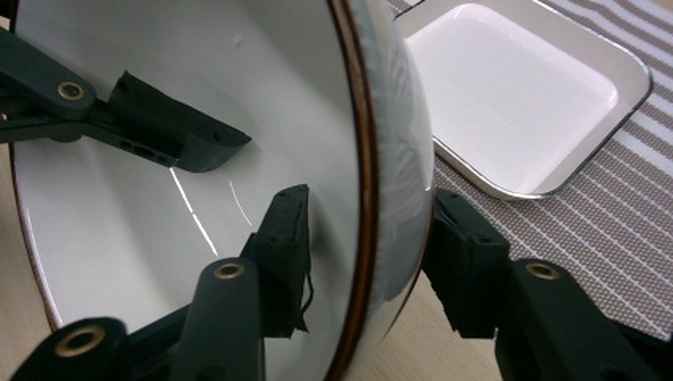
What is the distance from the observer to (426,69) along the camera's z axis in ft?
0.788

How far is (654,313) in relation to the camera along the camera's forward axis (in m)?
0.168

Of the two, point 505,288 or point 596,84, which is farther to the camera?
point 596,84

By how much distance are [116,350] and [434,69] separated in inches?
9.44

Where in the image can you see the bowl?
(159, 72)

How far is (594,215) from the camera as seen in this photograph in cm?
19.2

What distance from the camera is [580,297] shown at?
0.062 m

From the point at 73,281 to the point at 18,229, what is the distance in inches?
2.20

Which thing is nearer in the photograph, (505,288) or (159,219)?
(505,288)

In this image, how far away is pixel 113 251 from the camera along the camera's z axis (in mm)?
170

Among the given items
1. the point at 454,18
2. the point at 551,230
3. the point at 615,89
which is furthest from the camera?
the point at 454,18

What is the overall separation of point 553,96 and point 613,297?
131mm

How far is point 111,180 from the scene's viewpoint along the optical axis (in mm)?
170

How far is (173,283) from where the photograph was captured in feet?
0.557

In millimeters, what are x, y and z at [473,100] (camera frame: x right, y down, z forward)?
(91, -59, 227)

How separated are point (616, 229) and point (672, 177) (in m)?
0.056

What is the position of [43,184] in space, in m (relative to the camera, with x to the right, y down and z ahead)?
(-0.139, -0.002, 0.163)

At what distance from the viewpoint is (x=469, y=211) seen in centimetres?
8.6
